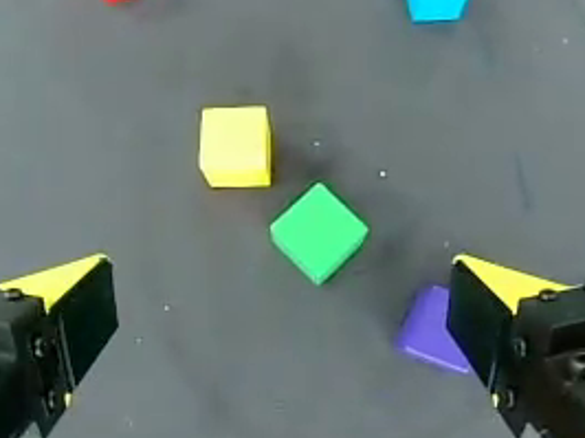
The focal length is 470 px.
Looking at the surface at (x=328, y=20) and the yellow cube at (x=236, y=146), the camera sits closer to the yellow cube at (x=236, y=146).
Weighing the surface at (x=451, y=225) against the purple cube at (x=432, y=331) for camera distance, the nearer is the purple cube at (x=432, y=331).
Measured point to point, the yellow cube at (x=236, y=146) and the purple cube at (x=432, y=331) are 11.6 cm apart.
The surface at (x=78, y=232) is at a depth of 23.1 cm.
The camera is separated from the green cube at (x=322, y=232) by 19.5 cm.
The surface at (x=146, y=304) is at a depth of 22.0 cm.
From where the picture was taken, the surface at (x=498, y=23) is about 25.0 cm away.
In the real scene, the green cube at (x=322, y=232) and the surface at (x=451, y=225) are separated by 7.2 cm, point to point.
